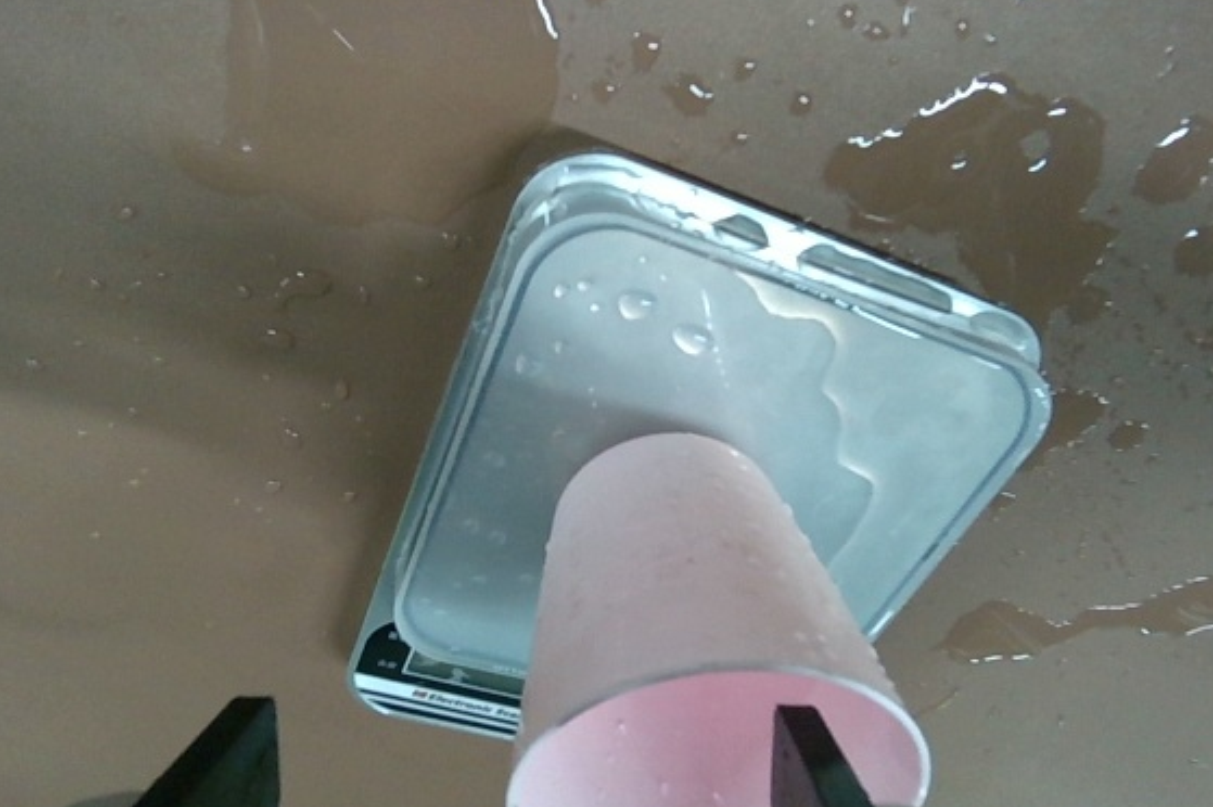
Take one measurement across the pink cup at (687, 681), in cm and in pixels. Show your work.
Real size ≈ 7.4 cm
Opposite edges: (508, 787), (839, 592)
Size in the image = √((839 − 508)² + (787 − 592)²) = 384 px
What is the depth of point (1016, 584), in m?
0.298
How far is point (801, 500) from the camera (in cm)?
21.6
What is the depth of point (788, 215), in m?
0.216
